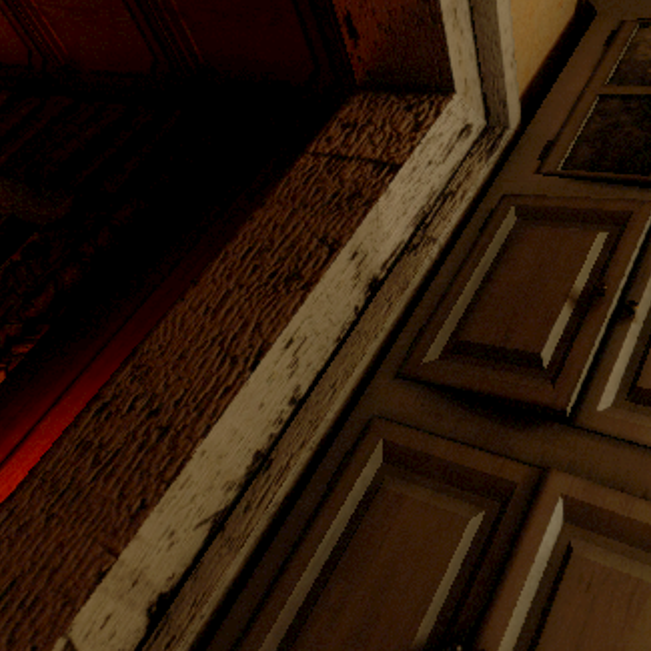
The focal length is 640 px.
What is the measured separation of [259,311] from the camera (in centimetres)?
103

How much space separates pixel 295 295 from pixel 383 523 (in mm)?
374

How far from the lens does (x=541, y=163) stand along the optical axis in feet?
4.34

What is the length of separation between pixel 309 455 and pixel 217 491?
0.16 metres

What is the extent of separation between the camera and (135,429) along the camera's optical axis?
94cm

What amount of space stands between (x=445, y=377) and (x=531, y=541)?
317 millimetres

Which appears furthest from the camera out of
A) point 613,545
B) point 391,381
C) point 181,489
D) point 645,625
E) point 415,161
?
point 415,161

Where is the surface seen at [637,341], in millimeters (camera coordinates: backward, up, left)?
(-970, -26, -506)

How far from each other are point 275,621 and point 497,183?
94 centimetres

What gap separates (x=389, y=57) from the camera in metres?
1.29

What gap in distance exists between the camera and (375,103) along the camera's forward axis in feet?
4.35

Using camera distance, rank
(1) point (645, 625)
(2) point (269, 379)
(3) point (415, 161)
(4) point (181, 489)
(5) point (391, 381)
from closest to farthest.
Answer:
1. (1) point (645, 625)
2. (4) point (181, 489)
3. (2) point (269, 379)
4. (5) point (391, 381)
5. (3) point (415, 161)

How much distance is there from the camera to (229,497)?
3.12 ft

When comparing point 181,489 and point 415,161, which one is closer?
point 181,489

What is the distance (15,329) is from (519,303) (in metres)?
1.63

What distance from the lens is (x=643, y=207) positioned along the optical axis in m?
1.10

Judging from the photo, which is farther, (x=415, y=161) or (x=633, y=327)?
(x=415, y=161)

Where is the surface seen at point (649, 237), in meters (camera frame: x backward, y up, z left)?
(-1.09, 0.16, -0.58)

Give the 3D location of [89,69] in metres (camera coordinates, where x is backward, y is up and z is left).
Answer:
(-3.34, 1.14, 1.03)

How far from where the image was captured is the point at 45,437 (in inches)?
79.2

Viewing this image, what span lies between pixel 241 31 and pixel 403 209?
1.72 metres

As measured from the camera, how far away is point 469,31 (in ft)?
4.12

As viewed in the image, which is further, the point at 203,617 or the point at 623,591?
the point at 203,617
